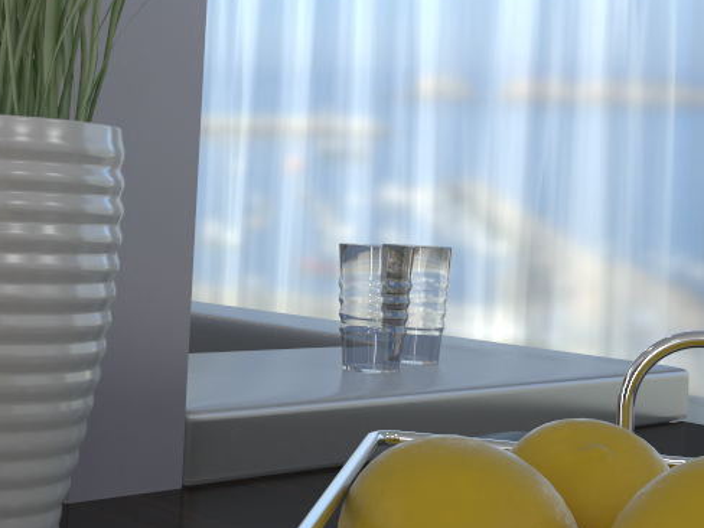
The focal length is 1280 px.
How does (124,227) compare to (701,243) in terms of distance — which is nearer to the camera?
(124,227)

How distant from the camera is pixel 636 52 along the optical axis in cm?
389

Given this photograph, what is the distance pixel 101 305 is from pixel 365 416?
394 mm

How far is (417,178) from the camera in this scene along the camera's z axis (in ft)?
14.8

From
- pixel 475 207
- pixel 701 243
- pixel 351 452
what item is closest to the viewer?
pixel 351 452

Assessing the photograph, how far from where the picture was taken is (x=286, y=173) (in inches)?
195

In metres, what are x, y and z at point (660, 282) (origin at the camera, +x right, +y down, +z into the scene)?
(0.90, 0.05, 3.91)

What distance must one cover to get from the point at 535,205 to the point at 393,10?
94cm

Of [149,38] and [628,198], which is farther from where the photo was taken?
[628,198]

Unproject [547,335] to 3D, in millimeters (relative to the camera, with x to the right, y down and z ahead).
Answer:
(607, 219, 4145)

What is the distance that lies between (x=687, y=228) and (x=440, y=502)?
3663 millimetres

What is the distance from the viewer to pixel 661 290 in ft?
12.8

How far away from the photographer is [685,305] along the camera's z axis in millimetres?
3820

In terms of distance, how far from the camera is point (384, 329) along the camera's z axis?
3.96 feet

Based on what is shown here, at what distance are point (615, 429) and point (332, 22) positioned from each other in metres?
4.54

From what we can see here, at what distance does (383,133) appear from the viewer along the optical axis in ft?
15.0

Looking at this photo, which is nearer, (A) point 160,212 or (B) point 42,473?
(B) point 42,473

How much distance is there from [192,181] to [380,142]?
144 inches

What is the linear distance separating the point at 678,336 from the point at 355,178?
14.2 ft

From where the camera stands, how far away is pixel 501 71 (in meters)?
4.27

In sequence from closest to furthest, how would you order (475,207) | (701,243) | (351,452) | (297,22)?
(351,452) → (701,243) → (475,207) → (297,22)

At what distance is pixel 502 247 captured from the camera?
4245mm

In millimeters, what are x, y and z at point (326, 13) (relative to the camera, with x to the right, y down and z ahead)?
(-92, -937, 4756)
